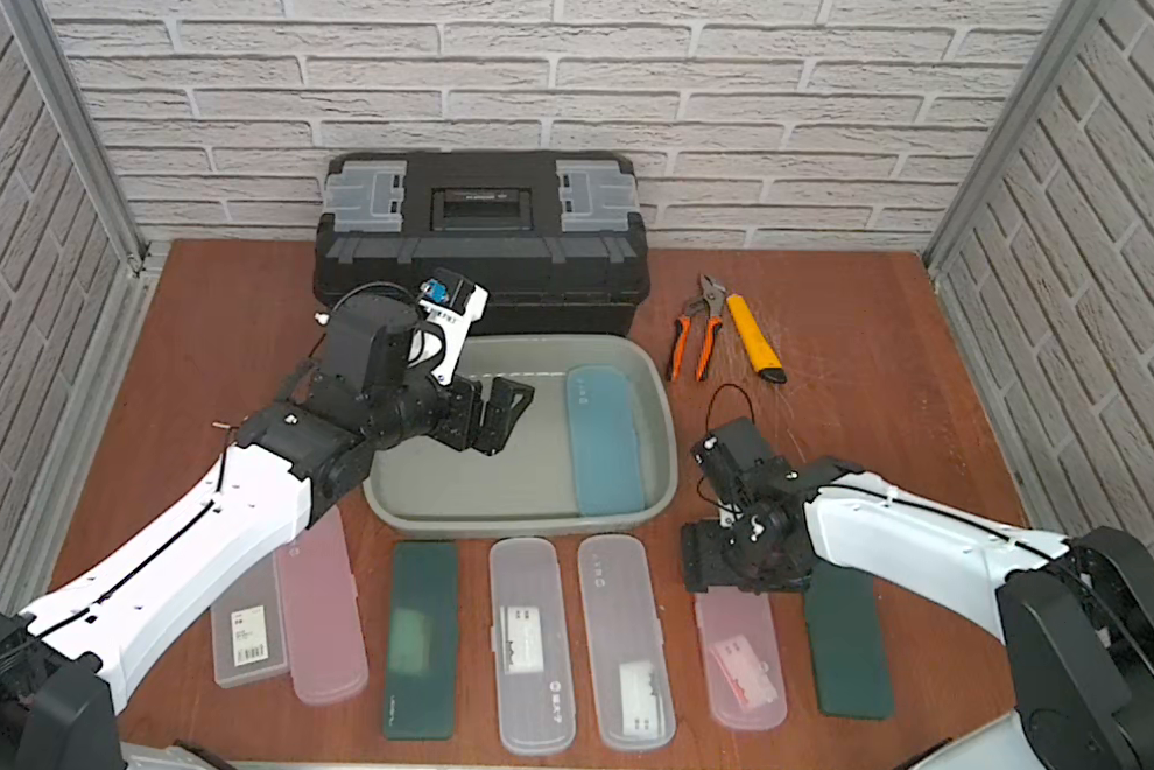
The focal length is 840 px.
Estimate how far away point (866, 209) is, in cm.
121.8
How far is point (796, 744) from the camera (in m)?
0.821
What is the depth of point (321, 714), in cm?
83.3
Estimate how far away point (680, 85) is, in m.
1.067
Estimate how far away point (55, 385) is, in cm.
106.8
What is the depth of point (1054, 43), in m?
0.984
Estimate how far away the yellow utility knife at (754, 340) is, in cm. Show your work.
Opposite edges: (728, 297), (779, 383)
Actual size ~ 14.0 cm
Size in the image = sqrt((779 - 728)**2 + (383 - 297)**2) = 100 px
Distance = focal length * actual size / size in the image = 840 * 14.0 / 100 = 117.6 cm
